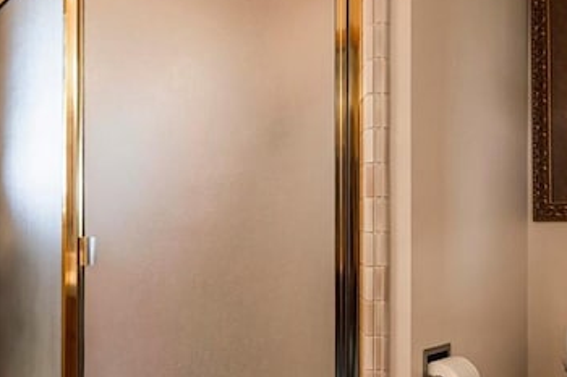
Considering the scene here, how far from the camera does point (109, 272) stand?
129 centimetres

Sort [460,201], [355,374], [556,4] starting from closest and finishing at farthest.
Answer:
1. [355,374]
2. [460,201]
3. [556,4]

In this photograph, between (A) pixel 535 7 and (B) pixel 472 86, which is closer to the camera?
(B) pixel 472 86

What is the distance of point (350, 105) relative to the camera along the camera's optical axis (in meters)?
1.32

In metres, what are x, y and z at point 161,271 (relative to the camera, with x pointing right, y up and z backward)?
(-0.33, -0.22, -1.28)

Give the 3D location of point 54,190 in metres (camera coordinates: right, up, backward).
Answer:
(-0.65, -0.01, -1.37)

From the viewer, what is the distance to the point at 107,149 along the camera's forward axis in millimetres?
1324

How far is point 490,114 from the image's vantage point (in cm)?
168

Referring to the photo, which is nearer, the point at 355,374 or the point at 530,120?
the point at 355,374

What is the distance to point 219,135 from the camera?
4.28 ft

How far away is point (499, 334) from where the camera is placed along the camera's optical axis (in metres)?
1.67

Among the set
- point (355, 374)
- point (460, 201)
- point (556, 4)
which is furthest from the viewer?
point (556, 4)

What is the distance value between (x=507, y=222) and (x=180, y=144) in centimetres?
116

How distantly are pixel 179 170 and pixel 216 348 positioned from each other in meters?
0.48

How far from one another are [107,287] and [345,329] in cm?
64

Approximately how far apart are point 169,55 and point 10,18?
736 mm

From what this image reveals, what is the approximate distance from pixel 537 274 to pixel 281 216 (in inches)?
43.7

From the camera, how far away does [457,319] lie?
1.44 metres

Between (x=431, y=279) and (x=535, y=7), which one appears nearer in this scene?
(x=431, y=279)

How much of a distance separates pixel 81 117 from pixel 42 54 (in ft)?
0.96

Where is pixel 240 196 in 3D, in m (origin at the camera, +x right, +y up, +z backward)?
(-0.11, -0.02, -1.29)

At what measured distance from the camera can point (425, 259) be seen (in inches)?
51.9

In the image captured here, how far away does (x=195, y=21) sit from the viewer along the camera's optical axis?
52.5 inches
